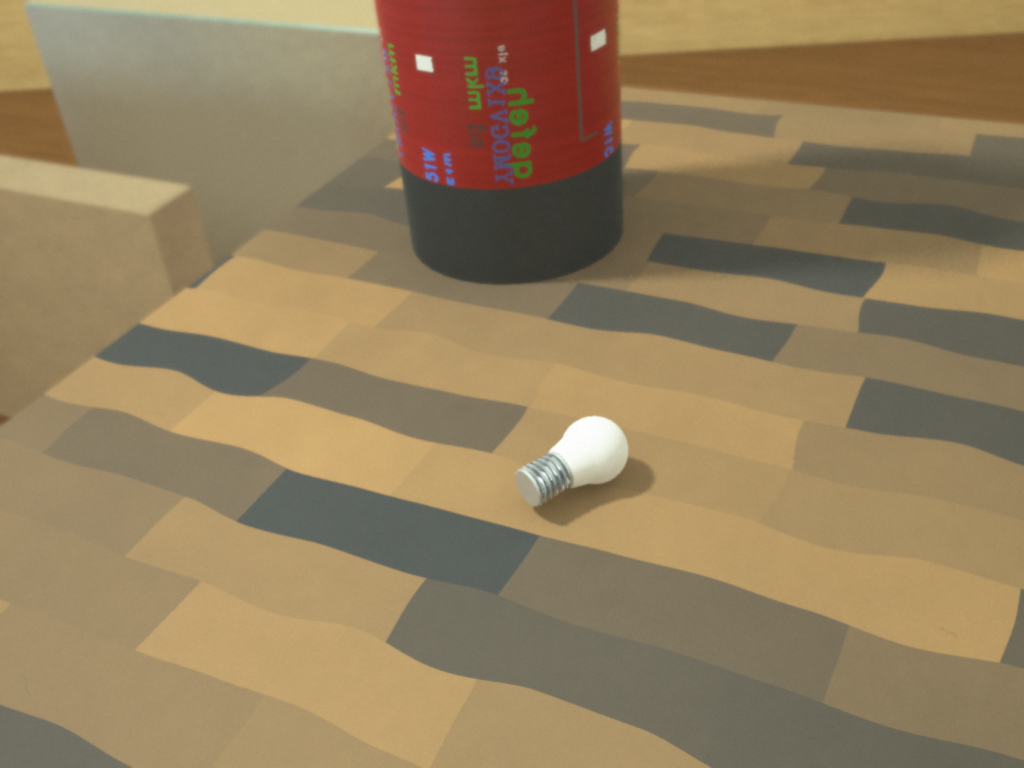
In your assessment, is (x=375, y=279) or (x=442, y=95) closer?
(x=442, y=95)

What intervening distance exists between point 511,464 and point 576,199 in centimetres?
12.0

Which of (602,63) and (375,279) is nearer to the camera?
(602,63)

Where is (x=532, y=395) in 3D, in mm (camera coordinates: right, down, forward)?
(7, 4, 351)

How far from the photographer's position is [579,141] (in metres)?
0.385

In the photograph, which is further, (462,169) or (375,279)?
(375,279)

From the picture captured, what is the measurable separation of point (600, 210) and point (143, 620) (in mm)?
222

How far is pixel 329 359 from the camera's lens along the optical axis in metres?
0.378

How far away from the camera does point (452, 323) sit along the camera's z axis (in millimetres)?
391

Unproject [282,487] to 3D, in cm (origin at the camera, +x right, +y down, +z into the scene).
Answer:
(-6.9, 3.1, 32.4)

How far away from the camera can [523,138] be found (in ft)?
1.232

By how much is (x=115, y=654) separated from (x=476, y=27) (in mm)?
221

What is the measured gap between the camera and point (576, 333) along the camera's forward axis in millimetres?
379

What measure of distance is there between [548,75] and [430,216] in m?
0.073

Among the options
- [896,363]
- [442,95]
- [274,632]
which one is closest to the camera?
[274,632]

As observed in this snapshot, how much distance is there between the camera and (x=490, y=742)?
0.244m

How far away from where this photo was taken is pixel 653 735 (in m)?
0.242

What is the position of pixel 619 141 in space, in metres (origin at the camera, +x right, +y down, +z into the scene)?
(0.041, -0.093, 0.410)

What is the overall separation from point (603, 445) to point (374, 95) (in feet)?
4.449

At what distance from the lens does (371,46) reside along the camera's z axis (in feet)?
4.983

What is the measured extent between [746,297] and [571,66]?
0.338ft

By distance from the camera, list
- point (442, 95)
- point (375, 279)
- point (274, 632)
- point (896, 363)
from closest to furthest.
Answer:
1. point (274, 632)
2. point (896, 363)
3. point (442, 95)
4. point (375, 279)

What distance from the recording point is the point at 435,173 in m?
0.393
